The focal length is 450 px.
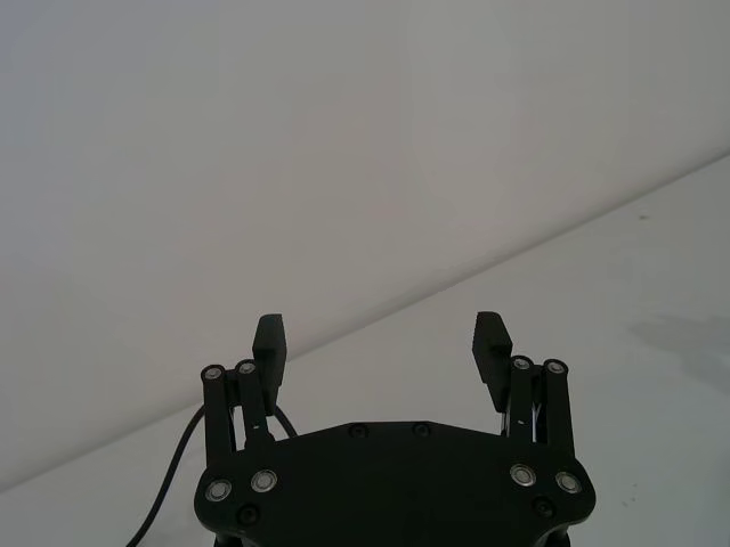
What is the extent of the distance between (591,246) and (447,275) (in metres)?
0.163

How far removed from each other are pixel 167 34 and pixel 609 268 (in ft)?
1.403

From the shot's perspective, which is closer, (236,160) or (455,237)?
(236,160)

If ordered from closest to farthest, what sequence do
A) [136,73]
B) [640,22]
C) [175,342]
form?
[136,73]
[175,342]
[640,22]

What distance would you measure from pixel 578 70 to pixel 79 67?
1.486 feet

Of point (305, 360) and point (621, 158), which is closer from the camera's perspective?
point (305, 360)

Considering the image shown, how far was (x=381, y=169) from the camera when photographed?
1.271 feet

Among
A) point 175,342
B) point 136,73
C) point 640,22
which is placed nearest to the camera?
point 136,73

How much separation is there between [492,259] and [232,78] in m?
0.335

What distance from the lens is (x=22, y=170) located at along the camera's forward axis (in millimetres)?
272

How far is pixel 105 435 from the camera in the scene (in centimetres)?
38.1

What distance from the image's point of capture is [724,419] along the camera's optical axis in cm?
28.7

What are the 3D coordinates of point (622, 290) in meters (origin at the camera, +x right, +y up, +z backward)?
(0.237, -0.013, -0.410)

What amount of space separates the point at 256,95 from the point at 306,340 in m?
0.223

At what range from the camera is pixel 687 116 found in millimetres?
566

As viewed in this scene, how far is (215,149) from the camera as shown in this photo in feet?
1.026

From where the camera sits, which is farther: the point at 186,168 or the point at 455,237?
the point at 455,237

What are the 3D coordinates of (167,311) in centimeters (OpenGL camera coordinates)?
(-15.7, -2.9, -35.7)

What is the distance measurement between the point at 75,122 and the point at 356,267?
9.51 inches

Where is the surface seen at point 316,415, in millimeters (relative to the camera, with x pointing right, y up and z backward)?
(-35, -105, -336)

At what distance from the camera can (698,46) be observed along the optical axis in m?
0.522

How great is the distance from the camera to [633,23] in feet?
1.518

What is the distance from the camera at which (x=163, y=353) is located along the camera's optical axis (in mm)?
373
